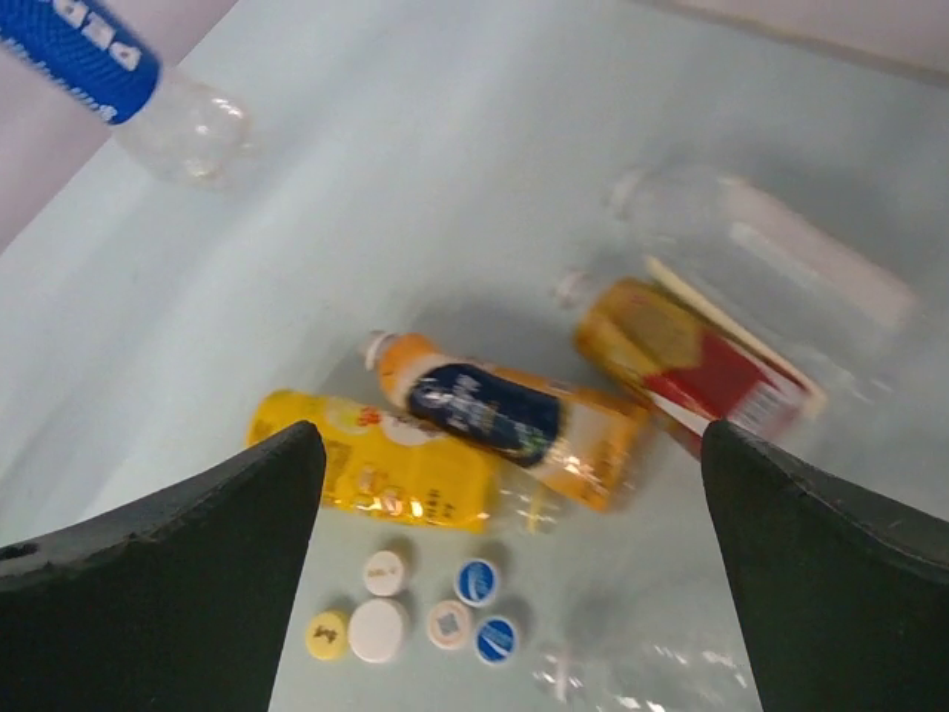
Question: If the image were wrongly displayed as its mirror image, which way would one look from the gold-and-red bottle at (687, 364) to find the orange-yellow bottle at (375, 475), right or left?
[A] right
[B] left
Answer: [A] right

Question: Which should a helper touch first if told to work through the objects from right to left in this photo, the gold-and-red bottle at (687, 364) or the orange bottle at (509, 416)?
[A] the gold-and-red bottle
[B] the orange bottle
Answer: [A] the gold-and-red bottle

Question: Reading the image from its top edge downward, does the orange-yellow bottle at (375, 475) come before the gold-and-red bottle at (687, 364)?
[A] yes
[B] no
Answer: [B] no

